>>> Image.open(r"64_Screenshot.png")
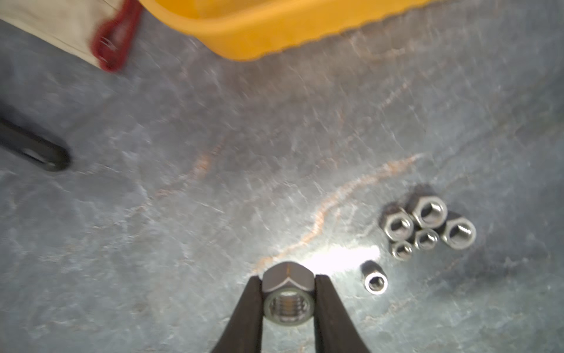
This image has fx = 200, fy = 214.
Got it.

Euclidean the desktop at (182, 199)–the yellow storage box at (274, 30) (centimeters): 14.8
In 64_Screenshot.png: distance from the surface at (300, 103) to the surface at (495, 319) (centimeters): 24.6
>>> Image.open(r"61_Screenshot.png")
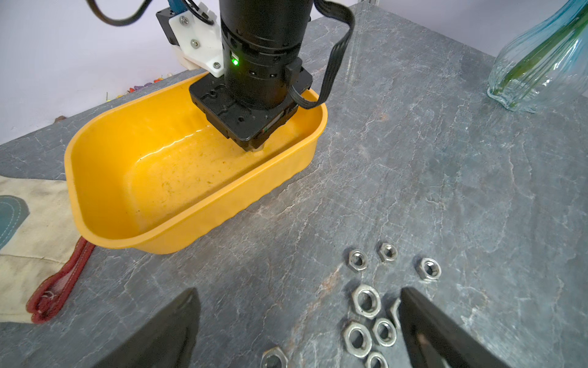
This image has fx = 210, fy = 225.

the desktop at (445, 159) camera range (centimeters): 27.8
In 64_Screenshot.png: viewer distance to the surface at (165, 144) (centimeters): 17.7
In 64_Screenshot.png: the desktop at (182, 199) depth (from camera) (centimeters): 18.2
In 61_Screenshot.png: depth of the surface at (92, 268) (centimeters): 20.5
